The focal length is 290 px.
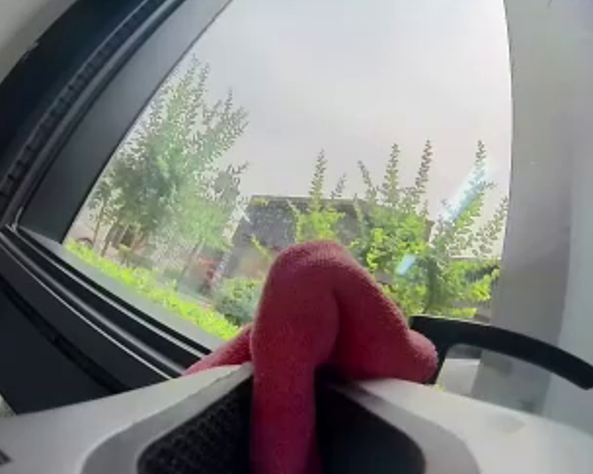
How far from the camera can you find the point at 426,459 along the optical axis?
4.8cm

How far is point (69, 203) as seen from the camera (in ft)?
0.799

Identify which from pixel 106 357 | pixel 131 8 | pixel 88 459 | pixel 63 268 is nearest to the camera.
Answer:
pixel 88 459

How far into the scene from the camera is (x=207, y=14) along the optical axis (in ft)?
1.052

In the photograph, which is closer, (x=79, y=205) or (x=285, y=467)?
(x=285, y=467)

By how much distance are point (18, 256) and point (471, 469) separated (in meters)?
0.258

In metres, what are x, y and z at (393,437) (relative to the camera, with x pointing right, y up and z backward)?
(0.023, -0.048, -0.061)

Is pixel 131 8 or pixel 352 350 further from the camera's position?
pixel 131 8

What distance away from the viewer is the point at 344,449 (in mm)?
78

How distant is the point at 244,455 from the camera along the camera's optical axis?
0.087 metres

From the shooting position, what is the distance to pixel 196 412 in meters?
0.066

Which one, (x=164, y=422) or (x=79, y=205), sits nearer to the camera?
(x=164, y=422)

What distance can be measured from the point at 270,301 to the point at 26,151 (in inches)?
9.74

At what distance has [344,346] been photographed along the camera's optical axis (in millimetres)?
96

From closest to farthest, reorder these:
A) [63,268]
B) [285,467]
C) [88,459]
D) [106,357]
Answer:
1. [88,459]
2. [285,467]
3. [106,357]
4. [63,268]

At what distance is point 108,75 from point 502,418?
35.2 centimetres

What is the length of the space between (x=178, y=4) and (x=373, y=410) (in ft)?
1.325

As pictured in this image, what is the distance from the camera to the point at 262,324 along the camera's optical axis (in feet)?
0.313

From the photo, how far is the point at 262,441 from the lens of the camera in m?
0.083

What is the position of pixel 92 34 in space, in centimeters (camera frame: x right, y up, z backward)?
(-20.1, 20.2, -21.9)

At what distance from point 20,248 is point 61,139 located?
0.343 ft

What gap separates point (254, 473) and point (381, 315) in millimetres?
69

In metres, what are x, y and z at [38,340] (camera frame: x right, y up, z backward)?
(-0.155, -0.064, -0.137)
